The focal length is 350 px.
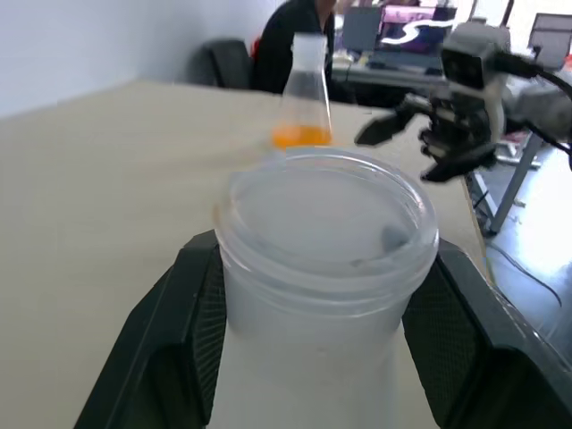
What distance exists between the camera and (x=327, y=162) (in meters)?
0.092

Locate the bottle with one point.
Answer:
(323, 269)

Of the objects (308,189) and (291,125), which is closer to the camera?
(308,189)

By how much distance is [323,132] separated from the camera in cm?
46.3

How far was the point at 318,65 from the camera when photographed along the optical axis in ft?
1.380

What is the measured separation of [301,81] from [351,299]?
1.331 ft

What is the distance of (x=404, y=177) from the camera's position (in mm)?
88

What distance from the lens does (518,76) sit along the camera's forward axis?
0.258 metres

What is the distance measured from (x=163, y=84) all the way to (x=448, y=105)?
2.335ft

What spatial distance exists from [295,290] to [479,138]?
0.918 ft

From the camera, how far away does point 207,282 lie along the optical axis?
0.217 feet

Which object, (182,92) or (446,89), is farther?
(182,92)

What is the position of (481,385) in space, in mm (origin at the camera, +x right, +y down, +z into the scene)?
(34, 30, 61)

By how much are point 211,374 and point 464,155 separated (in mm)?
278

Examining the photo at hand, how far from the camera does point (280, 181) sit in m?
0.086

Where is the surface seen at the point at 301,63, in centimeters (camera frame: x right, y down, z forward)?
(1.7, -18.2, 41.9)

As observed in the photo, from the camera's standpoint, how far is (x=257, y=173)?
0.086 metres
